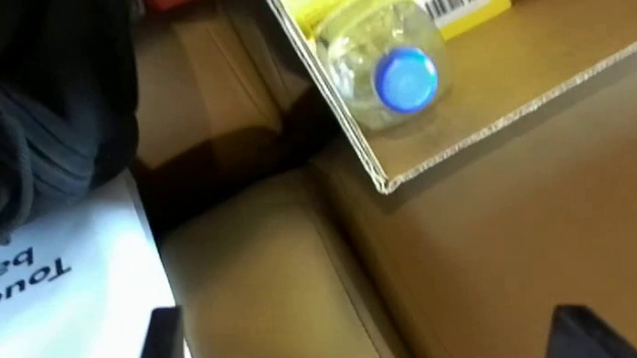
Can the hand, opened 2 cm, get around the blue cap? Reply YES or NO.
NO
